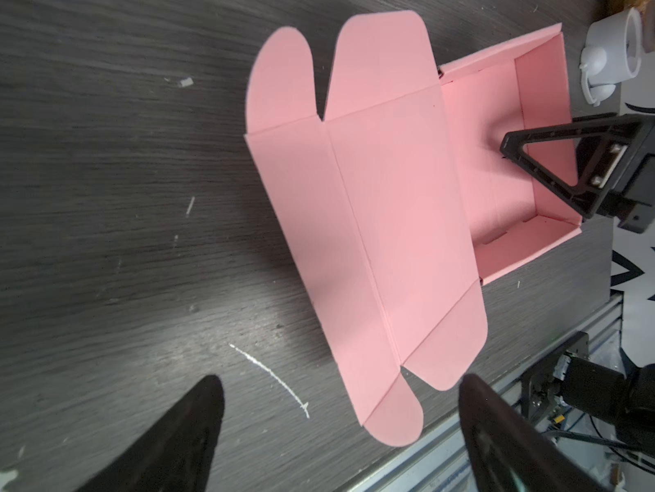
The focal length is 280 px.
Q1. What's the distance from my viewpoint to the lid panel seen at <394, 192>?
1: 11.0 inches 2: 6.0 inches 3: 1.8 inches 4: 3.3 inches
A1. 2

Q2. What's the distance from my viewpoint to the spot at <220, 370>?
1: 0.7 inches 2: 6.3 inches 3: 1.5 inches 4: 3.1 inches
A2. 2

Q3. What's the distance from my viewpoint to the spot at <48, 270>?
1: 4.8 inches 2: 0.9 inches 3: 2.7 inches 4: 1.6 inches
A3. 1

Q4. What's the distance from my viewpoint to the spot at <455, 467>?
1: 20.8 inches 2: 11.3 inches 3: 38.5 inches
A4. 2

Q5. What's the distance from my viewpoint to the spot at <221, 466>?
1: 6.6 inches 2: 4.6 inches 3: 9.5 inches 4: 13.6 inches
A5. 1

